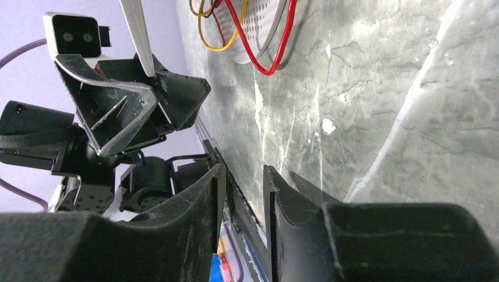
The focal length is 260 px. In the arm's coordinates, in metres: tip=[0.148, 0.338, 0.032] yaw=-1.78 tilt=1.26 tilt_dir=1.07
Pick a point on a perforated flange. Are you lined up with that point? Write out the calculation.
Perforated flange: pixel (264, 11)
Going straight down, the gripper lands at: (284, 162)
Error right in the picture ≈ -0.031 m
Error up in the picture ≈ 0.079 m
Picture right, in the arm's axes = (cos(yaw), sin(yaw)) = (cos(-1.78), sin(-1.78)) = (-0.208, -0.978)
Picture up, in the arm's axes = (-sin(yaw), cos(yaw)) = (0.978, -0.208)
Move = error right × picture right + error up × picture up = -0.031 × (-0.208, -0.978) + 0.079 × (0.978, -0.208) = (0.084, 0.014) m
Target = tip + move = (0.148, 0.338) + (0.084, 0.014) = (0.232, 0.352) m
Length of the move = √(0.084² + 0.014²) = 0.085 m
Lined up (within 0.02 m)? 0.085 ≥ 0.02, so no
